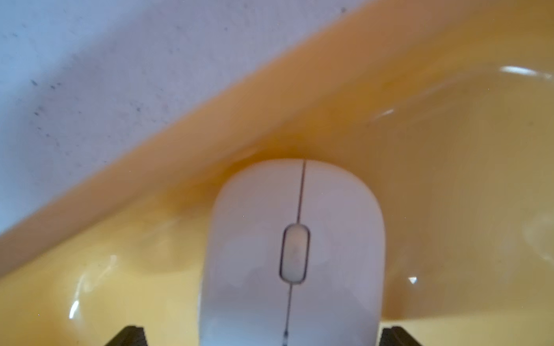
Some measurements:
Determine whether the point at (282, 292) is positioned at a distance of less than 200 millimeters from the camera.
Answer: yes
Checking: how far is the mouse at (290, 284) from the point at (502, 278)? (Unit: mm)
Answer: 89
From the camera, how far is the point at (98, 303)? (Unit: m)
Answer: 0.131
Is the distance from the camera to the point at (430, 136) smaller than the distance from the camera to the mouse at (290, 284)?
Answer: no
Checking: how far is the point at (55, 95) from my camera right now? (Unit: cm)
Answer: 11.4
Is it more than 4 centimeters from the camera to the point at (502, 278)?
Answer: yes
